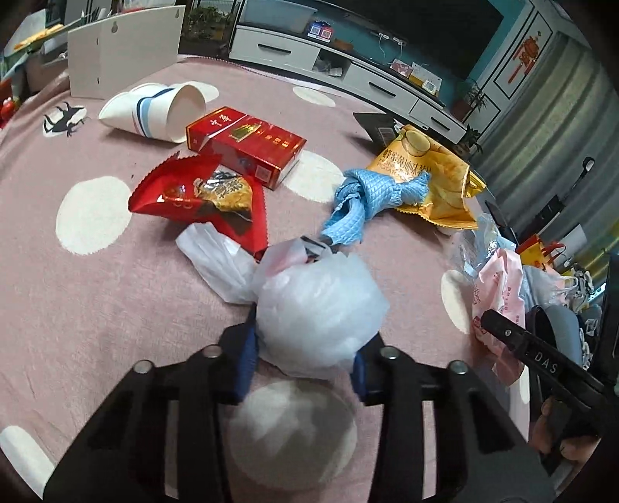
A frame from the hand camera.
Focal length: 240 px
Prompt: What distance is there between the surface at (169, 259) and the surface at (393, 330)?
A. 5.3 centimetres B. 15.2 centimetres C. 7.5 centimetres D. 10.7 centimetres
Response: B

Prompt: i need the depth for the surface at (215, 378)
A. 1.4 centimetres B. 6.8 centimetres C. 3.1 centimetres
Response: B

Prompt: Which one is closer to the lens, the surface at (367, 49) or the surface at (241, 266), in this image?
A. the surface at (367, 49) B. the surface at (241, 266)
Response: B

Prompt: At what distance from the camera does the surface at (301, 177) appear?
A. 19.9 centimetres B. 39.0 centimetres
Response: A

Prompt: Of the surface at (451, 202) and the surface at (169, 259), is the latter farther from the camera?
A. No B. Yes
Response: A

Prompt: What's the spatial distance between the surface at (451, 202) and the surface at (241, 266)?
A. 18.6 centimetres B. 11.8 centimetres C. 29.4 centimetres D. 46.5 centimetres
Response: A

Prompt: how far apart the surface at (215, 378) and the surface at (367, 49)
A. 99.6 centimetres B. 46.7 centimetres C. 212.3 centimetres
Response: C

